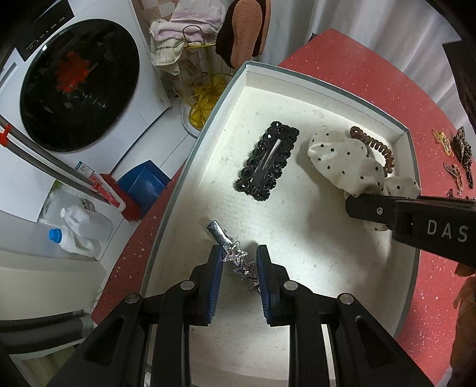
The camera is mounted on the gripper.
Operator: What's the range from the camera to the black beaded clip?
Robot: 14.8 cm
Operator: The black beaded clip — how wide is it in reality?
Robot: 2.9 cm
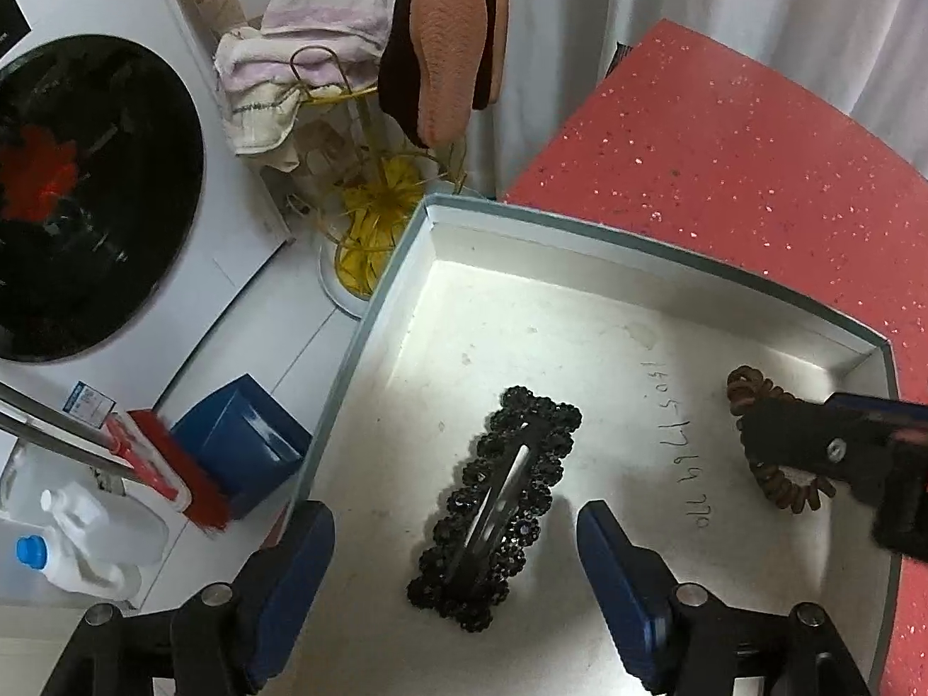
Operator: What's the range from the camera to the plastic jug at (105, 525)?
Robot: 53.7 cm
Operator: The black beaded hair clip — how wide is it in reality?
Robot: 2.9 cm
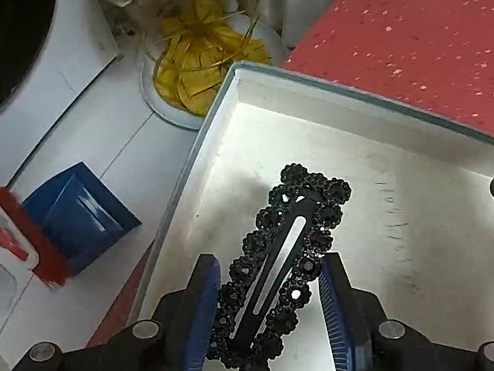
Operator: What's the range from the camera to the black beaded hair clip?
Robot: 12.9 cm
